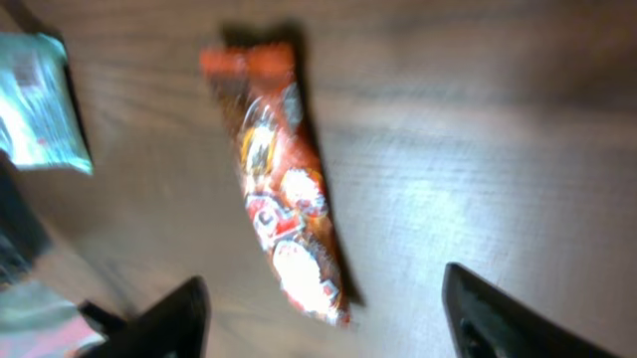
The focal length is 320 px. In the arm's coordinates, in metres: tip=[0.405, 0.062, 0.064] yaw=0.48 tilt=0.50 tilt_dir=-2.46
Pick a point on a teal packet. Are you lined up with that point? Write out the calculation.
Teal packet: at (41, 137)
Where the gripper would land: (391, 182)
Error right in the picture: about -0.272 m
Error up in the picture: about -0.022 m (as if seen from straight overhead; perspective puts the point's pixel above the landing spot)
Picture right, in the arm's axes = (cos(yaw), sin(yaw)) = (cos(0.48), sin(0.48)) = (0.887, 0.462)
Picture up, in the arm's axes = (-sin(yaw), cos(yaw)) = (-0.462, 0.887)
Move = error right * picture right + error up * picture up = -0.272 * (0.887, 0.462) + (-0.022) * (-0.462, 0.887) = (-0.231, -0.145) m
Goal = tip + move = (0.405, 0.062) + (-0.231, -0.145) = (0.174, -0.083) m
Distance to move = sqrt((-0.231)^2 + (-0.145)^2) = 0.273 m
Lined up (within 0.02 m)? 0.273 >= 0.02, so no
